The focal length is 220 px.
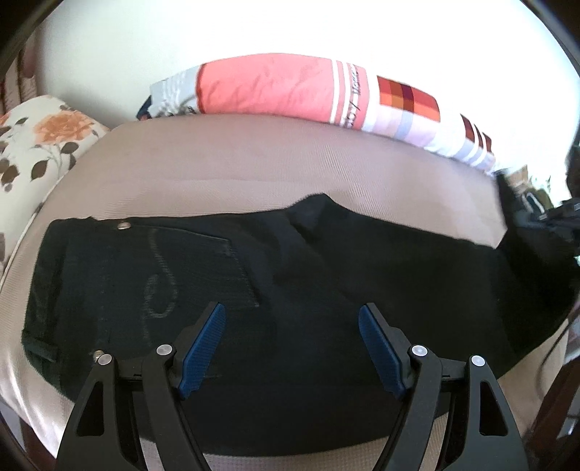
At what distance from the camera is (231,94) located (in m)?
0.379

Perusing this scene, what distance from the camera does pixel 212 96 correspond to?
377mm

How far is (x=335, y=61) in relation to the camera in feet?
1.173

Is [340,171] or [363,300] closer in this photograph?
[363,300]

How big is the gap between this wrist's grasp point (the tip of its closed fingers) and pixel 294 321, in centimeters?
4.1

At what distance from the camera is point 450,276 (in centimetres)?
21.0

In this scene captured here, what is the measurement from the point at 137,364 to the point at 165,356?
0.050ft

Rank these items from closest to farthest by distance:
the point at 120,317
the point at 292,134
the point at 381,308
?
the point at 120,317
the point at 381,308
the point at 292,134

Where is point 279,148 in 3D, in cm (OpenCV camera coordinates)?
(-1.8, -15.5, 33.5)

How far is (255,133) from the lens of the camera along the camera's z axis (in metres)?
0.362

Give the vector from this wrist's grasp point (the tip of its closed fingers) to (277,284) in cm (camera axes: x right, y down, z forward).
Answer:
(-1.0, -0.2, 4.9)

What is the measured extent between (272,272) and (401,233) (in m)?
0.155

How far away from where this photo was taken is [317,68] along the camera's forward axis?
354 millimetres

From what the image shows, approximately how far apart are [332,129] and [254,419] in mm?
490

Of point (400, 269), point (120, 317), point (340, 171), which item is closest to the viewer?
point (120, 317)

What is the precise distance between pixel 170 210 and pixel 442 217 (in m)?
0.378

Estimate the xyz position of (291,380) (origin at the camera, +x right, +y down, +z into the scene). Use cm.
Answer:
(0.1, 9.5, 13.5)

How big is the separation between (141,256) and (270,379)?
5.12 inches

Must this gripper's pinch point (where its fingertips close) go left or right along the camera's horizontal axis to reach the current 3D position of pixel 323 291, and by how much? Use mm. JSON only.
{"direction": "right", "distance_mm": 27}

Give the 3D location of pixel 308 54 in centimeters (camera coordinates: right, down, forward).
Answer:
(4.0, -42.6, 36.3)

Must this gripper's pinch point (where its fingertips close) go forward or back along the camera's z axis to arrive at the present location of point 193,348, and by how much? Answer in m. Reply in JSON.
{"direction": "back", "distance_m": 0.058}

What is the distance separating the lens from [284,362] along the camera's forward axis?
0.467 ft

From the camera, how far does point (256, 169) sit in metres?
0.288

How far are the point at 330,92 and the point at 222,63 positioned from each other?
247mm

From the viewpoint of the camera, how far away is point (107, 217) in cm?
20.4

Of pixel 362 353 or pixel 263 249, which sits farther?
pixel 263 249

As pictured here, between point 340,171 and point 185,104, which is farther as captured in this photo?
point 185,104
